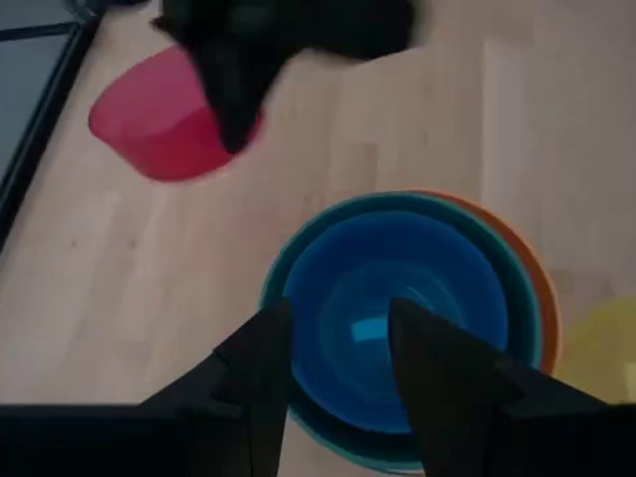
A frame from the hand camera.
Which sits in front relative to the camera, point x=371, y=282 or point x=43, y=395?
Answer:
Point x=371, y=282.
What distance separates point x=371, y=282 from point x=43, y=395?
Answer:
31.8 centimeters.
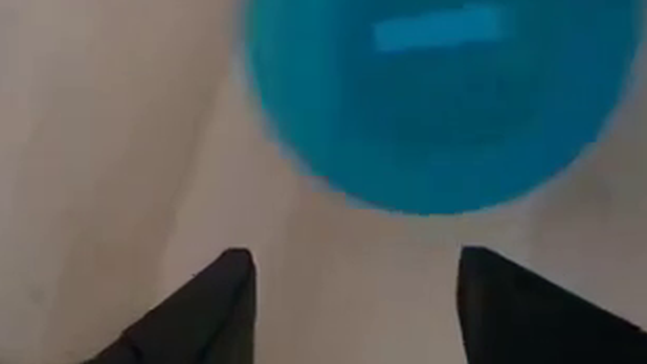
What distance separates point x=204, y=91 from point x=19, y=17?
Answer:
9.8 centimeters.
